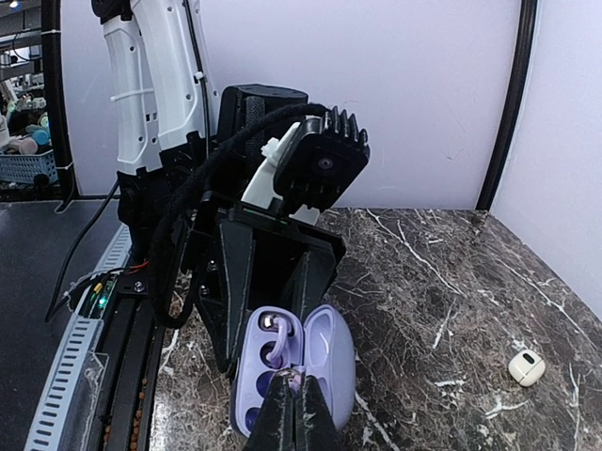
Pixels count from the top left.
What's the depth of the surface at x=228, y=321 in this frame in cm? about 14.5 cm
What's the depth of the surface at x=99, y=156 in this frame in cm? about 57.6 cm
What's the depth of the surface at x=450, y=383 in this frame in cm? about 30.5 cm
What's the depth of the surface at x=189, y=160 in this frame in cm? about 28.1 cm
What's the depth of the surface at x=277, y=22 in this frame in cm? about 50.8 cm
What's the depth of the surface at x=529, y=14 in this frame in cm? about 50.4 cm
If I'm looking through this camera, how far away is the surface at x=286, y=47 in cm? about 53.5 cm
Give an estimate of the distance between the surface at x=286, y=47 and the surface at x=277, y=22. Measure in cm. about 5.3 cm
